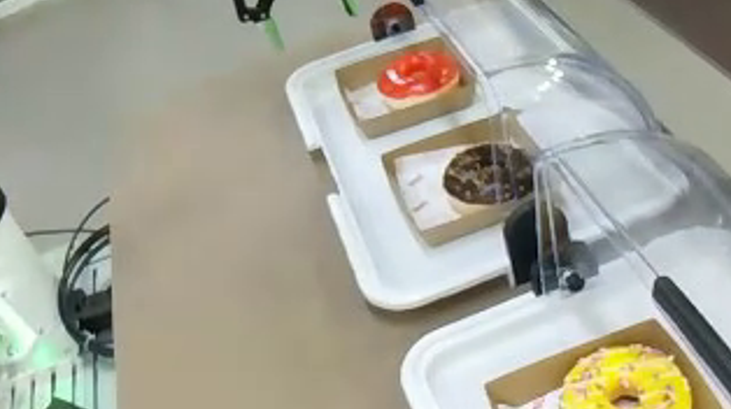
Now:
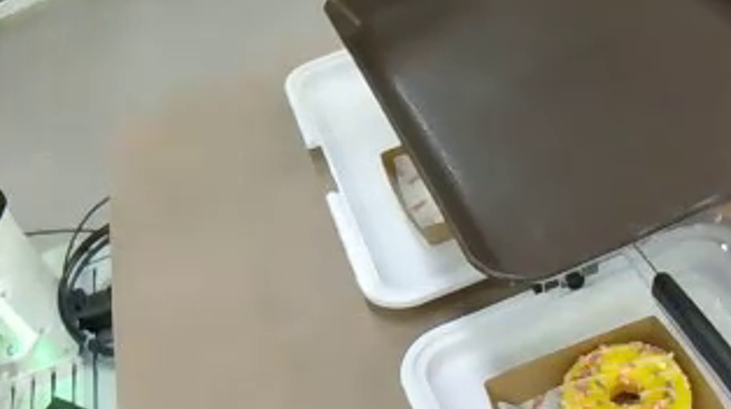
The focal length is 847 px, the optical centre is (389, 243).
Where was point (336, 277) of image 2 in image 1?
[335, 279]
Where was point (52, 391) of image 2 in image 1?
[52, 391]
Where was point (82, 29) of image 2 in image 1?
[83, 28]
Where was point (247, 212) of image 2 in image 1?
[248, 213]
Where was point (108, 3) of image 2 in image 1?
[108, 3]
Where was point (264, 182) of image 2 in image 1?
[264, 183]
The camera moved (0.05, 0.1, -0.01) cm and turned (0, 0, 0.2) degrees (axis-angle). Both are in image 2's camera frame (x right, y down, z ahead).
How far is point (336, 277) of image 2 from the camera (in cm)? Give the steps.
Match in image 1: (335, 279)
Lens distortion: small
Without the rotation = (335, 279) rotated by (0, 0, -0.2) degrees = (335, 279)
Parallax in y = 279 - 277 = 2 px, too small to triangulate
Depth: about 78.0 cm
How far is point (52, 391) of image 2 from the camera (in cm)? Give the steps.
Match in image 1: (52, 391)
Lens distortion: too large to triangulate
Depth: about 96.2 cm
